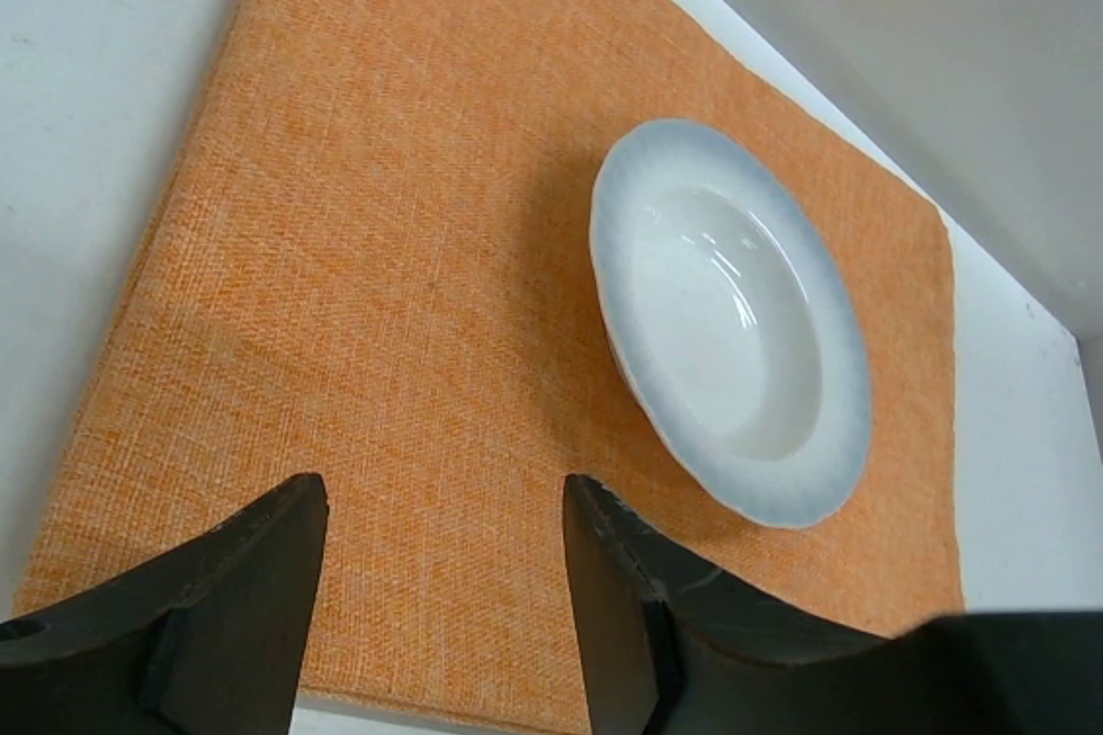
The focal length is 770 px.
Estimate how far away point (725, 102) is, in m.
0.41
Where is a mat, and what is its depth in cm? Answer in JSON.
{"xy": [402, 281], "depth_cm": 25.9}
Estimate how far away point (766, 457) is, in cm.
32.1
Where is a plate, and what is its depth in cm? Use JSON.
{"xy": [733, 320], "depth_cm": 36.2}
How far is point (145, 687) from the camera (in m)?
0.07
